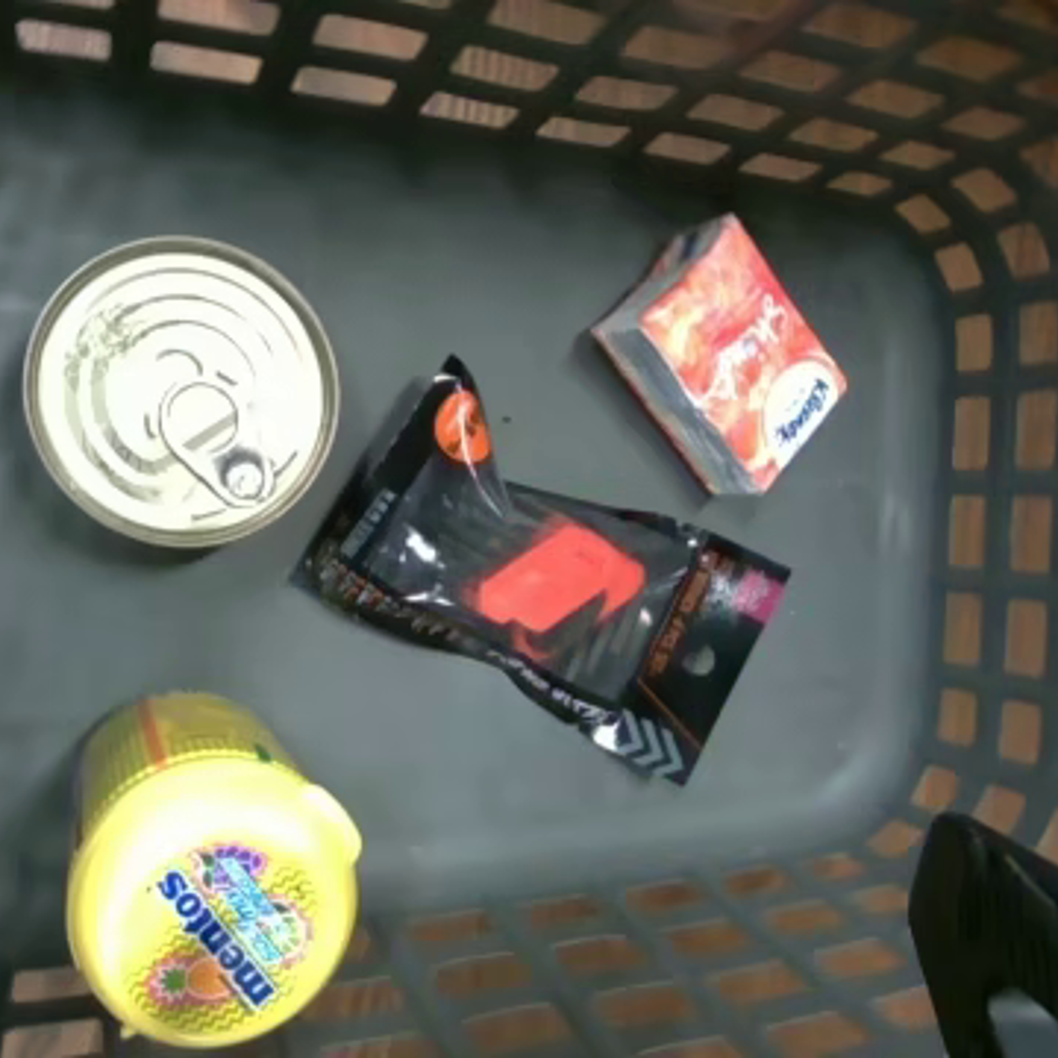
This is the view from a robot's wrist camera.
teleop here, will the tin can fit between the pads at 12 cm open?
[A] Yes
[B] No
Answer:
[A] Yes
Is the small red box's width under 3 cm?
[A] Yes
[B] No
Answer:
[B] No
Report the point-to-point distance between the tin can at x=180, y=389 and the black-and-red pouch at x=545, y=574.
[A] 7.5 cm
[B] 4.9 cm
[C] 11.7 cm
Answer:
[C] 11.7 cm
